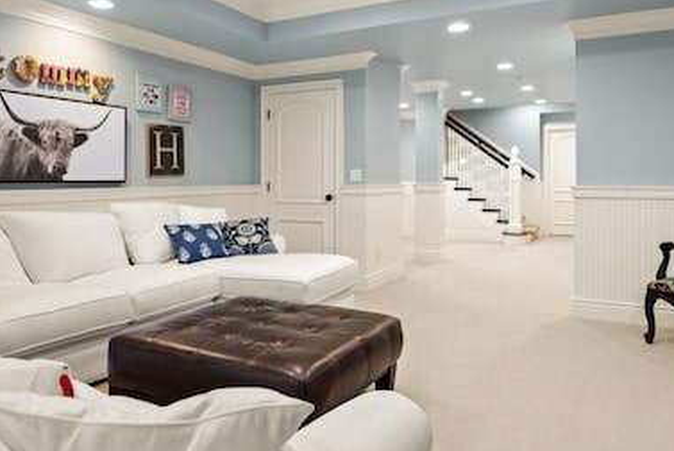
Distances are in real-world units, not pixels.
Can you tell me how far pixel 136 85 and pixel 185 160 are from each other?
2.72 feet

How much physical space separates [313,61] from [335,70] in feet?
0.75

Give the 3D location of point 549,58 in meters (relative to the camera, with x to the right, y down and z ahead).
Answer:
(2.16, -1.71, 5.94)

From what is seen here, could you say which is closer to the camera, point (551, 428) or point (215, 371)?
point (215, 371)

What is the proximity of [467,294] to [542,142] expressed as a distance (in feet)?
20.2

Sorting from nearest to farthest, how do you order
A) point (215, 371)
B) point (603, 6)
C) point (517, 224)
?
point (215, 371) < point (603, 6) < point (517, 224)

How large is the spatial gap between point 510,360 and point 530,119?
805 centimetres

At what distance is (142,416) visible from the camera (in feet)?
2.85

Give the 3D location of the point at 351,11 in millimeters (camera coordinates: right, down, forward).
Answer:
(112, -1707, 4510)

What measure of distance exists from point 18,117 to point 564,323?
4.09m

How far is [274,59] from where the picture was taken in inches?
218

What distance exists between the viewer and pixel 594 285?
4.69 meters

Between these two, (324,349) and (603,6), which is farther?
(603,6)

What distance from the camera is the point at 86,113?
4054mm

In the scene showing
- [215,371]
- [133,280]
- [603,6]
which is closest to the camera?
[215,371]

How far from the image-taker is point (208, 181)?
17.7ft

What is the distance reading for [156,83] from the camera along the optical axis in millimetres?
4697

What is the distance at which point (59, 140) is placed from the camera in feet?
12.7

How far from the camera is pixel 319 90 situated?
18.6 ft

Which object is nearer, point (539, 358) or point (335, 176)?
point (539, 358)

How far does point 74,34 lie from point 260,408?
3909 millimetres

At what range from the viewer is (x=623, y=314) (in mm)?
4604

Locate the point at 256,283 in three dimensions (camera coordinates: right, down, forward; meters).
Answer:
(-0.50, 0.35, 3.60)
